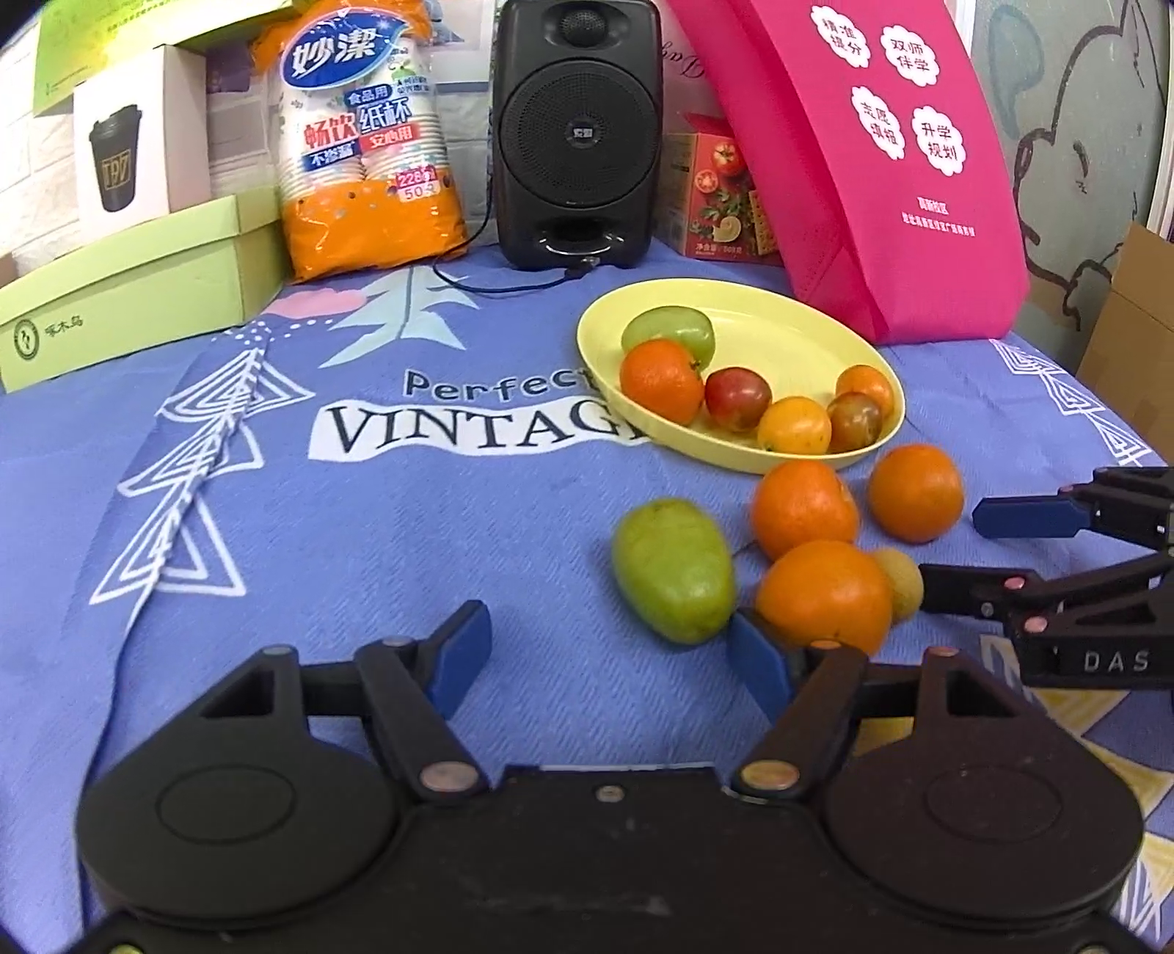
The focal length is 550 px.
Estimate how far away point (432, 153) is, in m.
0.36
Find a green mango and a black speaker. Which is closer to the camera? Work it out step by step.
Green mango: pixel (670, 555), depth ~ 15.4 cm
Black speaker: pixel (577, 67), depth ~ 30.9 cm
Comparison: 15.4 < 30.9
Closer to the camera: green mango
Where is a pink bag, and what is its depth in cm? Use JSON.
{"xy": [858, 114], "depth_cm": 32.9}
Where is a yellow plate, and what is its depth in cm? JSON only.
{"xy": [800, 349], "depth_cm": 33.3}
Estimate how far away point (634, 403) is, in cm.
23.7
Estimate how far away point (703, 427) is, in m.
0.25
